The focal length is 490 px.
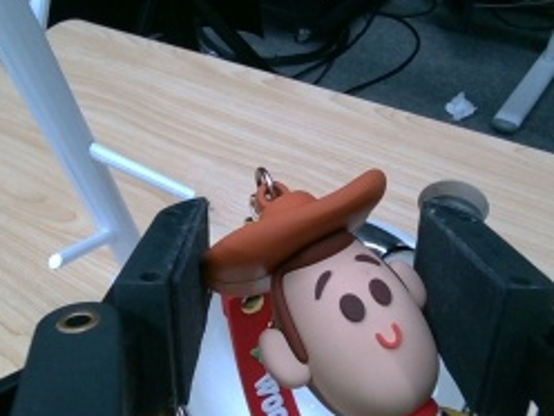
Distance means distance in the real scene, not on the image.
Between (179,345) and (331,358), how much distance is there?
2.6cm

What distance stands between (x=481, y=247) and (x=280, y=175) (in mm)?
317

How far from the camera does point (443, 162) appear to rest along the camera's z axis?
15.20 inches

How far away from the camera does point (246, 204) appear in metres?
0.381

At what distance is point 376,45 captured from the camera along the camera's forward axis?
1626mm

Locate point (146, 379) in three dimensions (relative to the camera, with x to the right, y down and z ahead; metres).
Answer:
(-0.021, 0.028, 0.077)

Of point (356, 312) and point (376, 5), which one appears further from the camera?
point (376, 5)

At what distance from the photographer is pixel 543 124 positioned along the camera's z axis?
1.302m

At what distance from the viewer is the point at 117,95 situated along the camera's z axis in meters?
0.504

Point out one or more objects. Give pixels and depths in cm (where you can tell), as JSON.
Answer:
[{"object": "red strap", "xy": [269, 401]}, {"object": "cowboy figure keychain", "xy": [349, 325], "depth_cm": 8.4}]

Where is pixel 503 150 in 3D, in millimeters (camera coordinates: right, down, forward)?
(179, -45, 386)

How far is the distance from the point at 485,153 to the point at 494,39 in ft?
4.555

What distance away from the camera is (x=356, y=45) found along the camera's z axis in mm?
1641

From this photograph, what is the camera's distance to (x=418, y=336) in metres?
0.085

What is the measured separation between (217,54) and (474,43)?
83.0 centimetres

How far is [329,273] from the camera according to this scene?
0.090 meters

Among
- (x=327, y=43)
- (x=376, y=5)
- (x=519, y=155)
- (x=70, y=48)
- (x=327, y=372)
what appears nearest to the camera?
(x=327, y=372)
